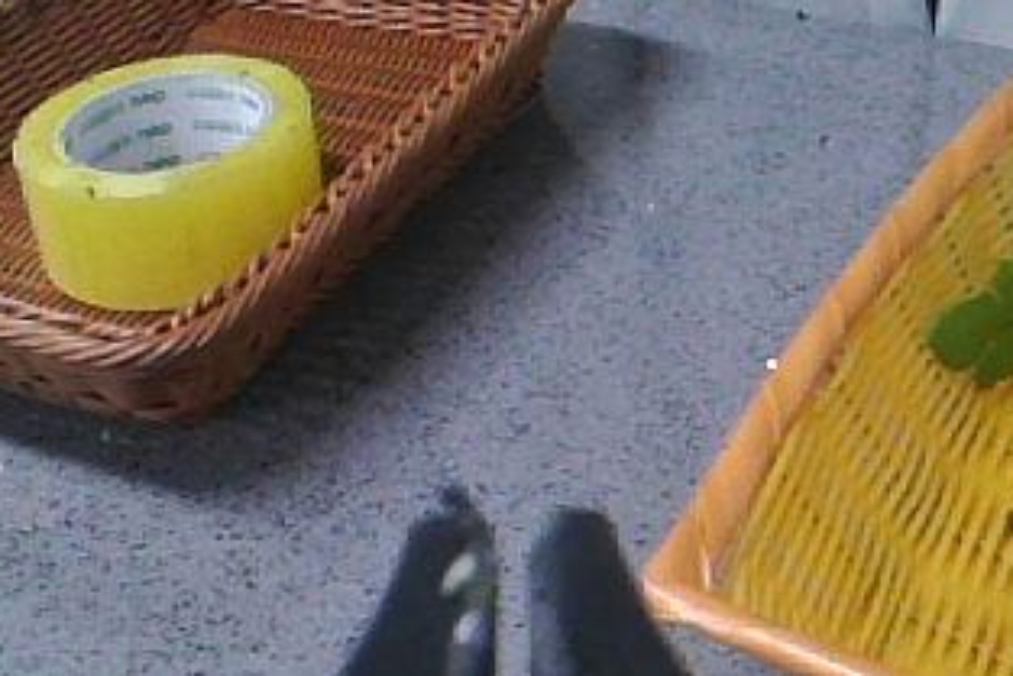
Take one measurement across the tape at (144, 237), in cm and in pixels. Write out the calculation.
Real size ~ 10.6 cm
Opposite edges: (30, 219), (314, 141)
Apparent size = sqrt((314 - 30)**2 + (219 - 141)**2) = 295 px
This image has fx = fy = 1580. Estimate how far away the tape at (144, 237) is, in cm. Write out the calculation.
Distance = focal length * real size / apparent size = 1580 * 10.6 / 295 = 56.8 cm
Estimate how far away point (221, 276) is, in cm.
57.0
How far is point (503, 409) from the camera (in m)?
0.53
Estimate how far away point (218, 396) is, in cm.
53.4
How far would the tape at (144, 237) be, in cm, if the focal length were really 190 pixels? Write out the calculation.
Distance = focal length * real size / apparent size = 190 * 10.6 / 295 = 6.8 cm
